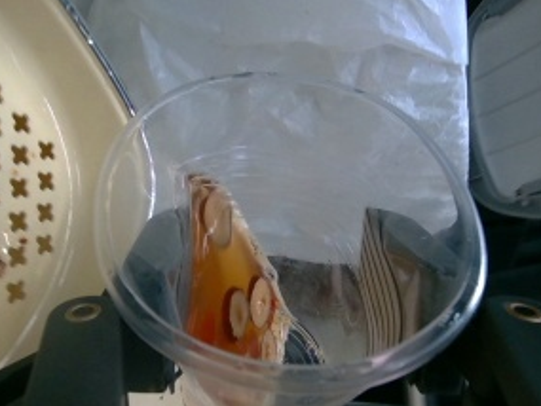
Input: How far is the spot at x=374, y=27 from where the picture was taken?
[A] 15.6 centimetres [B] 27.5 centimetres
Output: [A]
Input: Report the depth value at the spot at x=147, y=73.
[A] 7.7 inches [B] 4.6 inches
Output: [A]
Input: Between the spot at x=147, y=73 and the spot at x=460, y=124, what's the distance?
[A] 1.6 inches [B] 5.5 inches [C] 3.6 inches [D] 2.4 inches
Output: [B]
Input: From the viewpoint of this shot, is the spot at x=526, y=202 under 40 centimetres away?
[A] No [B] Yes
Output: [B]
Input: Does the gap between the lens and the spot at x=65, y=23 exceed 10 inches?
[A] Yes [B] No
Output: [B]
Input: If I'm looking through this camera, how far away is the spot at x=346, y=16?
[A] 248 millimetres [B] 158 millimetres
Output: [B]
